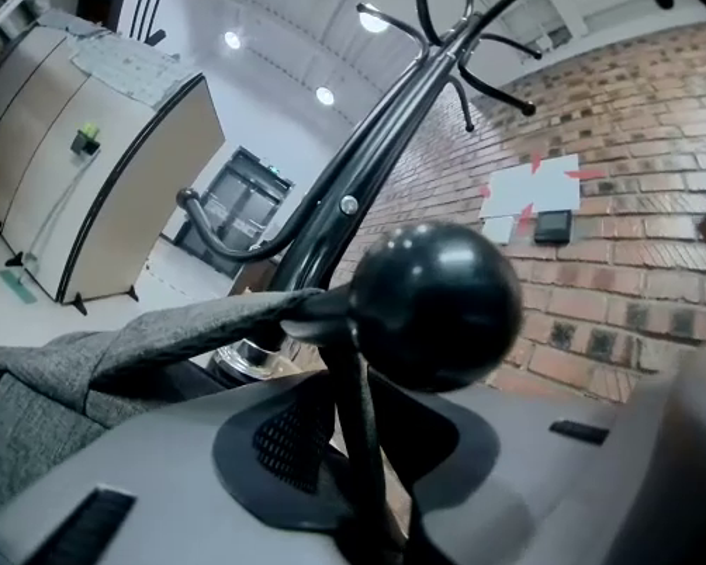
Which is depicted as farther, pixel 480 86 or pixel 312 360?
pixel 312 360

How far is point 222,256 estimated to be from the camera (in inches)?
6.03

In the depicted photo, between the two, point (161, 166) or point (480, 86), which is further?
point (161, 166)

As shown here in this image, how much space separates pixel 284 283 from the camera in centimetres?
12.9

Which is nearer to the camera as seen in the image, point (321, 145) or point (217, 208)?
point (217, 208)

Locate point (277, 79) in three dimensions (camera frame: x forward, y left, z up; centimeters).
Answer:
(397.4, 196.4, 532.0)

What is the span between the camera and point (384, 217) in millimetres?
1167

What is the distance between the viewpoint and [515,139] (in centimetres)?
59.3

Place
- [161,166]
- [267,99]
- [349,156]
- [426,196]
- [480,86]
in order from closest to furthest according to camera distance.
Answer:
1. [349,156]
2. [480,86]
3. [426,196]
4. [161,166]
5. [267,99]

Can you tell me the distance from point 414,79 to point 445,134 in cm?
120.6

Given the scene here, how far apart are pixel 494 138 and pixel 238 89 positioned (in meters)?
6.137

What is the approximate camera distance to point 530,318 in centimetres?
37.6

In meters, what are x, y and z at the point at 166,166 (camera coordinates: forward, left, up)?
(1.144, 1.413, 0.858)

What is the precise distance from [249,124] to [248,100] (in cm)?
68.9

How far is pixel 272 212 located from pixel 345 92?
11.764ft

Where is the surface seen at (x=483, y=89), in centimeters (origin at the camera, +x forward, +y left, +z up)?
(18.3, -16.8, 24.2)

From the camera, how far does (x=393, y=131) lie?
0.490ft

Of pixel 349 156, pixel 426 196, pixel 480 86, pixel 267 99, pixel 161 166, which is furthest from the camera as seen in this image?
pixel 267 99

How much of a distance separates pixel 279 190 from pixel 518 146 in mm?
5204

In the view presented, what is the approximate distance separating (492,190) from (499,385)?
59.9cm

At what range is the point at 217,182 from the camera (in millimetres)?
4122

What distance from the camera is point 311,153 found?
491.6cm

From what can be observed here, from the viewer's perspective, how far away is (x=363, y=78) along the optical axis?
3.583m
